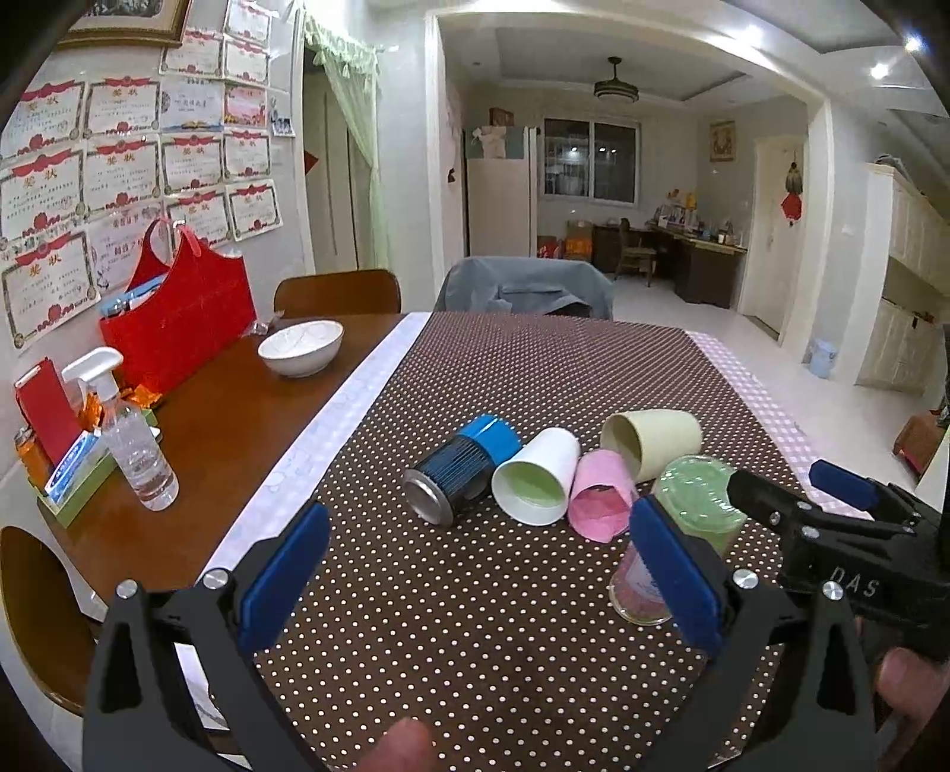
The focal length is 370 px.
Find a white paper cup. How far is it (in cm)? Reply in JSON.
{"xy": [537, 484], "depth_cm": 33.8}
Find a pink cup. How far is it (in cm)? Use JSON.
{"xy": [602, 496], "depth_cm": 30.5}
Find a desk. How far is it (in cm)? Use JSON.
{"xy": [195, 427], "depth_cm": 46.8}
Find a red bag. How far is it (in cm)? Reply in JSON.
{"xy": [178, 321], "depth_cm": 58.4}
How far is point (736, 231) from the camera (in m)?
3.106
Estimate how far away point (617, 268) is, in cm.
412.6
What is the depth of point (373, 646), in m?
0.225
